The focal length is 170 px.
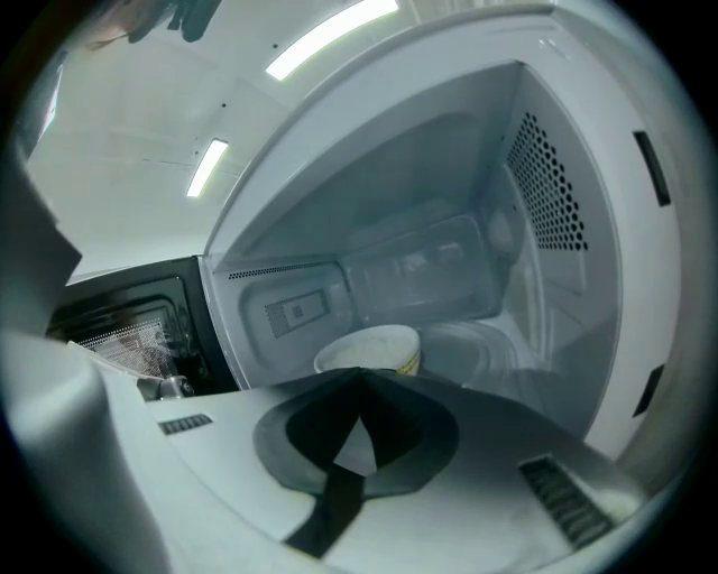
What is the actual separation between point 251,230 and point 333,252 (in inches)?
8.53

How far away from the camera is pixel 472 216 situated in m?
0.229

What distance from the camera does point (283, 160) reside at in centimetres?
6.8

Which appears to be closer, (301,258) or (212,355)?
(212,355)

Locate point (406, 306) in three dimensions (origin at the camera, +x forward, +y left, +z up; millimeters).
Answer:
(339, -95, -46)

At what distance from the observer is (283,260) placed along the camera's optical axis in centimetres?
23.7

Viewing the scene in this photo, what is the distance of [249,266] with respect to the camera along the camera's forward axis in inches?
7.68

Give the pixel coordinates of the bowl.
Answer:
[371, 343]

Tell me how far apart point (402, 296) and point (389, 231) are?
0.446 feet

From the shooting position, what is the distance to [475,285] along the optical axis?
0.259 metres

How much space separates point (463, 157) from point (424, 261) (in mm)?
231

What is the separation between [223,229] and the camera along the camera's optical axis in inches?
4.63

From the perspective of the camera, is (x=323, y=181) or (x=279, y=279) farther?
(x=279, y=279)

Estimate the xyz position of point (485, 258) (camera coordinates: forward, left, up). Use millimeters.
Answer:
(239, -203, 43)

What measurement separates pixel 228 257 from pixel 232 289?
0.209ft

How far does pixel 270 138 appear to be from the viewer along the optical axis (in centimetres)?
6.6

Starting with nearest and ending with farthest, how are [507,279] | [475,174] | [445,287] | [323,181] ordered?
[323,181], [475,174], [507,279], [445,287]

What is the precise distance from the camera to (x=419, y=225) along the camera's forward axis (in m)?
0.271
